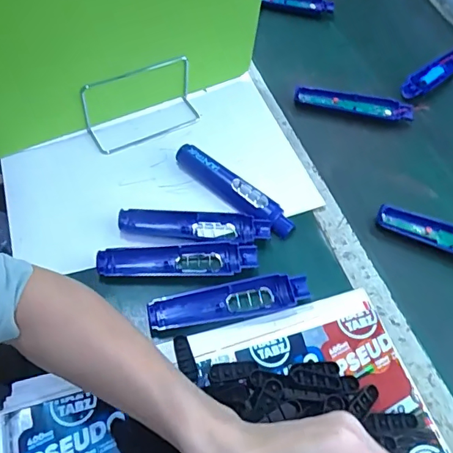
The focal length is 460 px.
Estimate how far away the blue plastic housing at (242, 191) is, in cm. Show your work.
Endpoints: (177, 151), (292, 230)
True span ~ 17.2 cm
Apparent span = sqrt((292 - 177)**2 + (230 - 151)**2) = 140 px
Distance from the camera = focal length * true span / apparent span = 460 * 17.2 / 140 = 56.5 cm
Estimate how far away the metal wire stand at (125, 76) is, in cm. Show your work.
Endpoints: (85, 122), (188, 90)
True span ~ 14.3 cm
Apparent span = sqrt((188 - 85)**2 + (122 - 90)**2) = 108 px
Distance from the camera = focal length * true span / apparent span = 460 * 14.3 / 108 = 60.9 cm
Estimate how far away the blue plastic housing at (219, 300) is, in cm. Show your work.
Endpoints: (148, 320), (307, 285)
True span ~ 17.1 cm
Apparent span = sqrt((307 - 148)**2 + (320 - 285)**2) = 163 px
Distance from the camera = focal length * true span / apparent span = 460 * 17.1 / 163 = 48.3 cm
